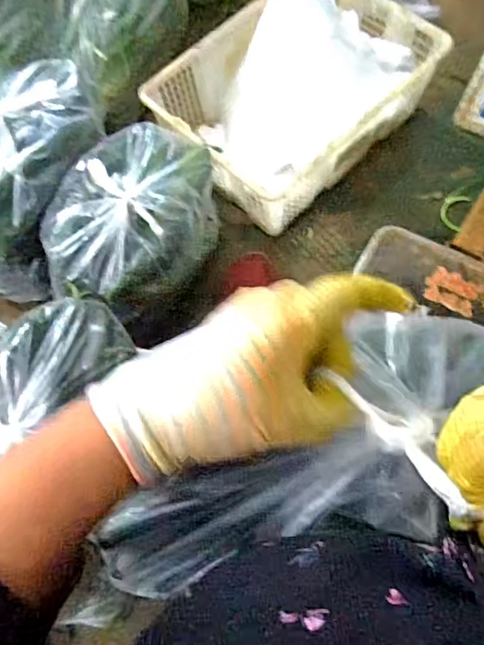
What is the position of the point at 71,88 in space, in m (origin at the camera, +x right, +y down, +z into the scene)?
(-0.278, -0.381, 0.843)

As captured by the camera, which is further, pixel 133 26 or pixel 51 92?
pixel 133 26

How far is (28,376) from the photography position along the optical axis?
21.56 inches

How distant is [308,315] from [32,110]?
737 mm

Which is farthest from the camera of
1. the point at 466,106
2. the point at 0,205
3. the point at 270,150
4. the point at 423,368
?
the point at 270,150

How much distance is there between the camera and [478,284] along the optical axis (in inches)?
33.05

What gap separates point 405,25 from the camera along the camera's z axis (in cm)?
101.1

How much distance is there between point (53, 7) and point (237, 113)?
0.426 m

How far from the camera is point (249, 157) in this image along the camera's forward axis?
1018 mm

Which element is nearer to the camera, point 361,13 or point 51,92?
point 51,92

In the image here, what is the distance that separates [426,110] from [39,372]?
96.2cm

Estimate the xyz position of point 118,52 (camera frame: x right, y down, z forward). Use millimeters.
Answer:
(-245, -534, 1026)

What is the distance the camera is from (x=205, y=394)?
233 mm

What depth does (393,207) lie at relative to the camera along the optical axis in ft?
3.337

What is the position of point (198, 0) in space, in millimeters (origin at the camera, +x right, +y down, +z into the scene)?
(-110, -814, 1315)

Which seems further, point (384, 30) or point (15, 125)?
point (384, 30)

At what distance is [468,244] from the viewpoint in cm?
92.9

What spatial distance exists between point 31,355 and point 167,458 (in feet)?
1.254

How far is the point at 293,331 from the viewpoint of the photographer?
24.5 cm

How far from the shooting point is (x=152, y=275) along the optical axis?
809mm

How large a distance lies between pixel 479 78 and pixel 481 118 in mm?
50

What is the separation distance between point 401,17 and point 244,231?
515 mm

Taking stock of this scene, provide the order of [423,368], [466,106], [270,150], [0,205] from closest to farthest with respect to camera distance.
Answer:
[423,368]
[466,106]
[0,205]
[270,150]
